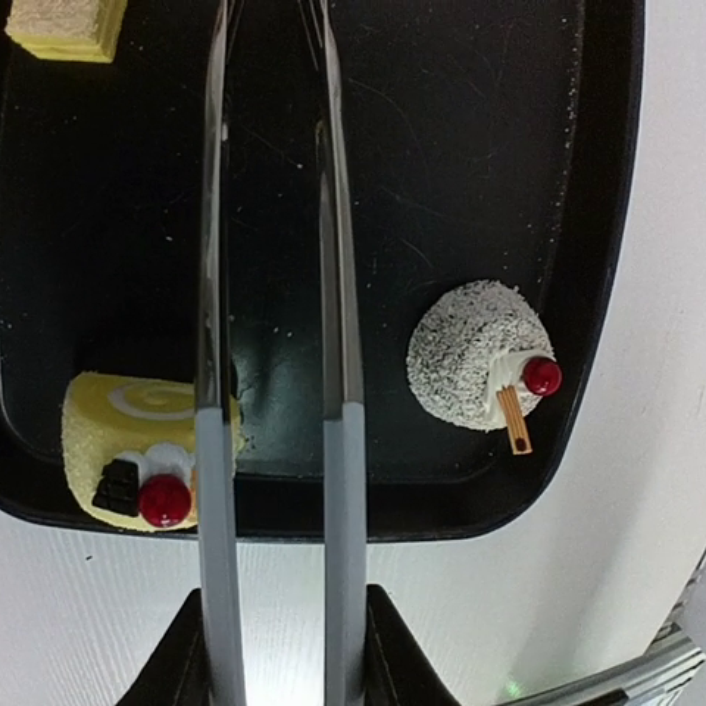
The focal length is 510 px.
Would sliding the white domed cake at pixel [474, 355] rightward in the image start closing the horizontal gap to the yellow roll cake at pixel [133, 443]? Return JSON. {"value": "no"}
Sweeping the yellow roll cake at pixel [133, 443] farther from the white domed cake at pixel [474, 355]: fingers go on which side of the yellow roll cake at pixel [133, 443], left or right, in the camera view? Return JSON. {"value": "right"}
